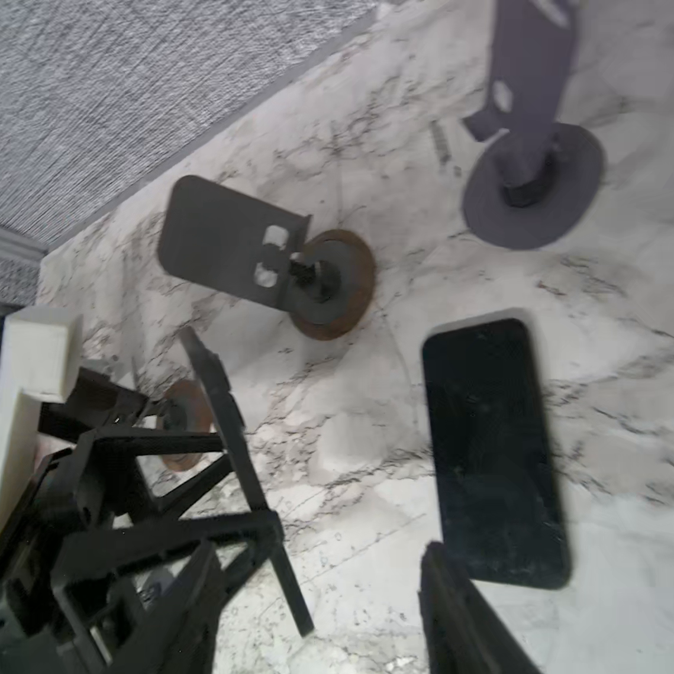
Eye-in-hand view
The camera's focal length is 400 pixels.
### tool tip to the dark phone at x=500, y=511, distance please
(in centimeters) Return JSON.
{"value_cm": 18.6}

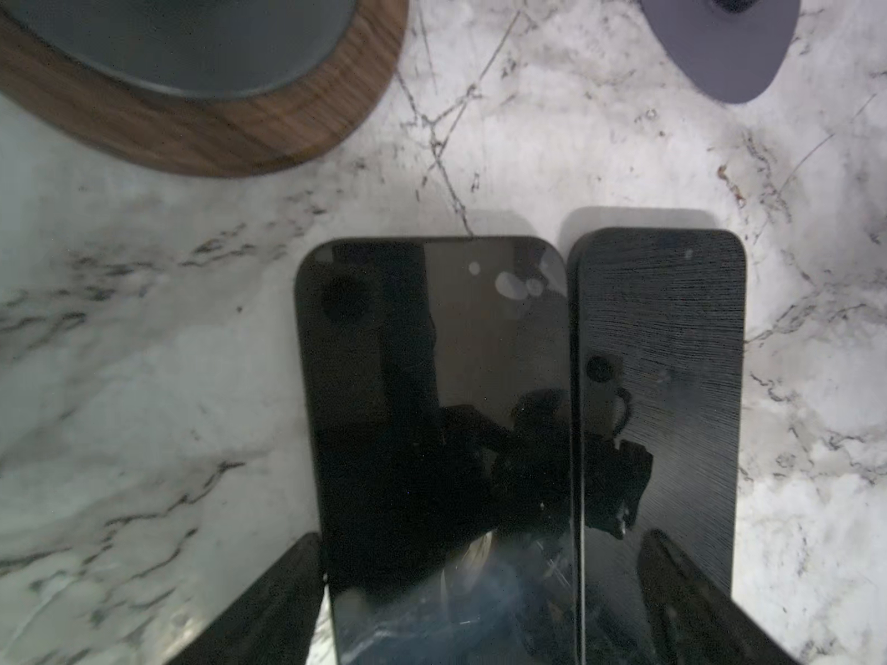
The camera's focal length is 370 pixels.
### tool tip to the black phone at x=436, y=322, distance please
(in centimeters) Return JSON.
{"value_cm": 5.6}

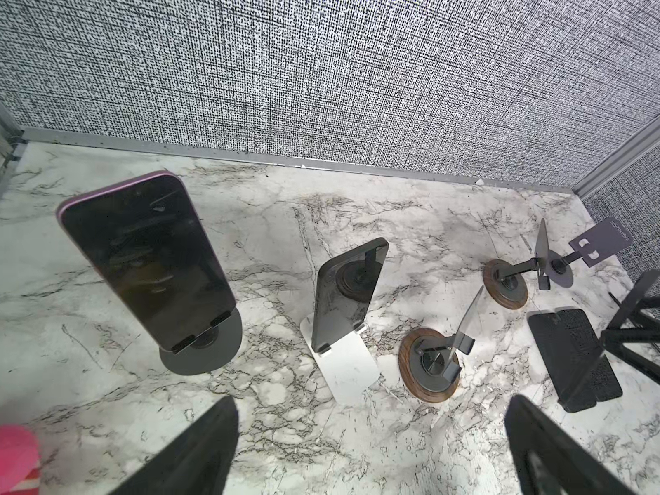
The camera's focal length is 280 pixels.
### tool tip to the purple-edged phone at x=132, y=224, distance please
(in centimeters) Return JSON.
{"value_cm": 20.5}

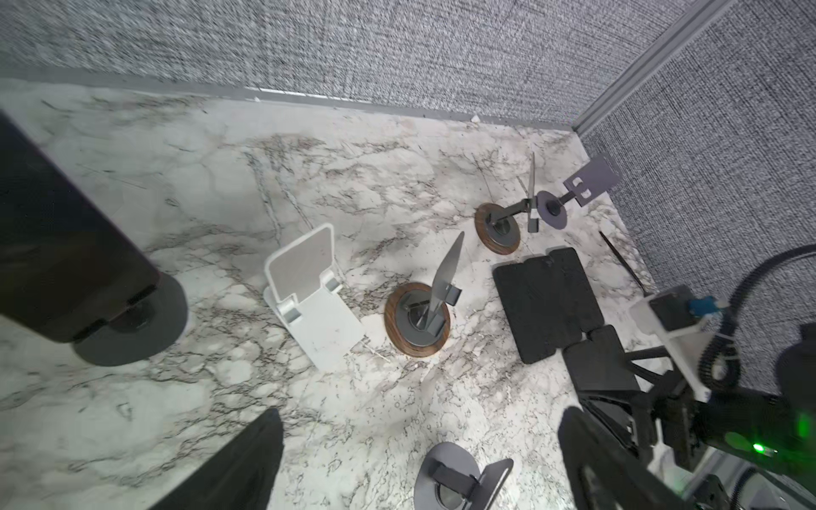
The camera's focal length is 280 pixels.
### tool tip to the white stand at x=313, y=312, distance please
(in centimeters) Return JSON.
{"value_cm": 26.2}

